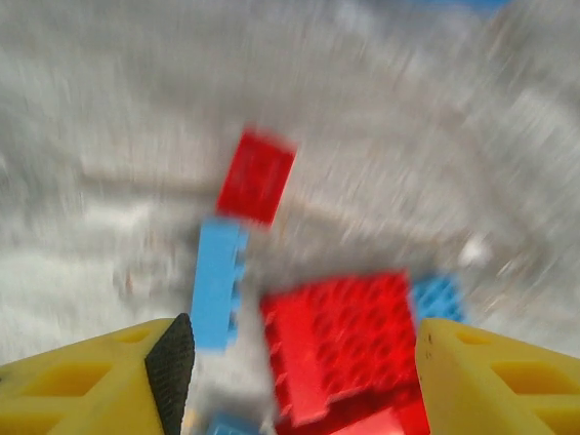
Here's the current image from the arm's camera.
[request] Which way, rightward or leftward in the camera's view, must the blue brick at (223, 239) be slid to knock into the red lego at (339, 332)?
A. rightward
B. leftward
[reply] A. rightward
[request] Suppose the red lego at (339, 332) is moved to where the blue brick at (223, 239) now sits. Which way does it go in the image, right or left?
A. right
B. left
[reply] B. left
[request] If you pan a magnifier downward starting at the photo's top edge, which of the red lego at (339, 332) or the square red plastic brick at (262, 162) does it pass over first?
A. the red lego
B. the square red plastic brick
[reply] B. the square red plastic brick
